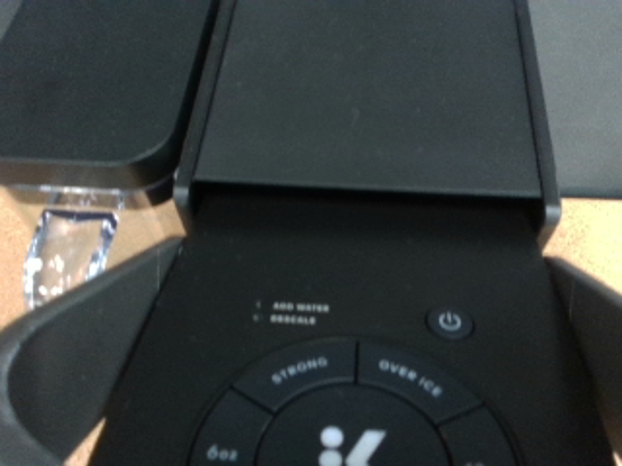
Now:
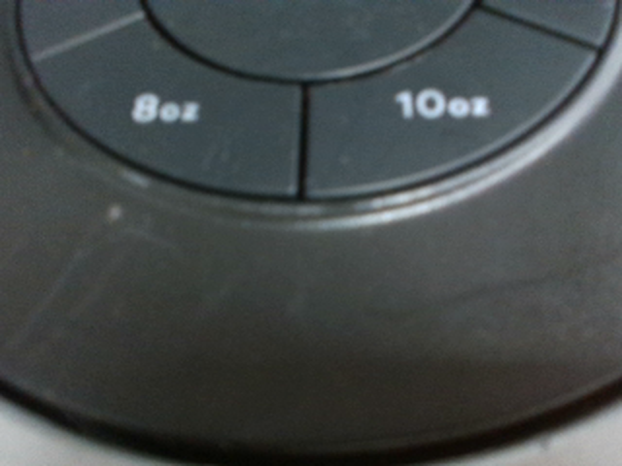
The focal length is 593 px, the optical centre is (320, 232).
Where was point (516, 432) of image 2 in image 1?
out of view
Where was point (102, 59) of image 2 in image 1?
out of view
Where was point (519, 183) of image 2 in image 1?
out of view
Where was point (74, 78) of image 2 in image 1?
out of view
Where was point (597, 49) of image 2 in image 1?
out of view
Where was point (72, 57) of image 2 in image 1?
out of view
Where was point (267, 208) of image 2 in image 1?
out of view
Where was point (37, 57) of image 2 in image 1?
out of view
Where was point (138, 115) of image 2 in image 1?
out of view
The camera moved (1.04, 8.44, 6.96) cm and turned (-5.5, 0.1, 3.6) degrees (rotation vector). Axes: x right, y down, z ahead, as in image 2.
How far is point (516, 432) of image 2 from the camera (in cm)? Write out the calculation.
Same point in image 1: out of view, so can't triangulate
Depth by eye ≈ 4.4 cm
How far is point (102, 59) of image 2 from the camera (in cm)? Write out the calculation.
Same point in image 1: out of view, so can't triangulate
Depth by eye ≈ 6.2 cm
